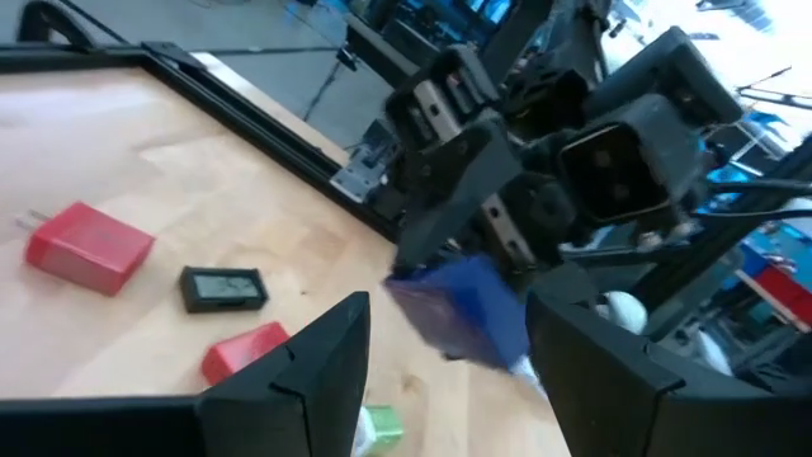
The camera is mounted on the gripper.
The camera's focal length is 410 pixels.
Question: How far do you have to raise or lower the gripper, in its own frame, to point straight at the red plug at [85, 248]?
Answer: Down 4.4cm.

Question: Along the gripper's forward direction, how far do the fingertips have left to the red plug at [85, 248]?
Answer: 14.7cm.

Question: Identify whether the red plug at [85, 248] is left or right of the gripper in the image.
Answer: Left.

